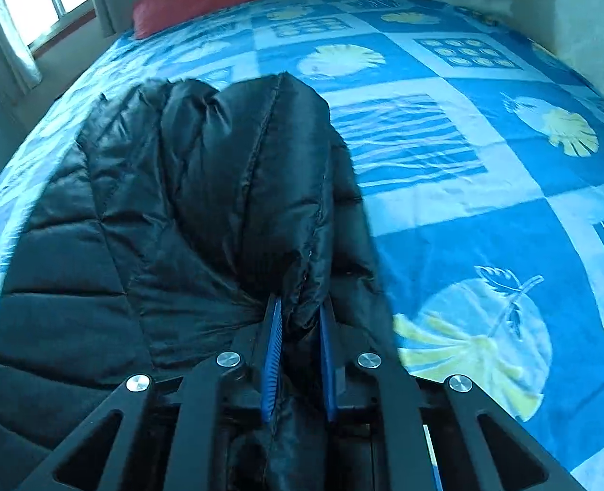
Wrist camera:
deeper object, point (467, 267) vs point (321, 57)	point (321, 57)
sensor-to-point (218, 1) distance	91.1 cm
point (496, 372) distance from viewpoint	14.5 cm
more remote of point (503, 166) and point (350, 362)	point (503, 166)
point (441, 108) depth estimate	28.2 cm
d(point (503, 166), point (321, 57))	33.7 cm
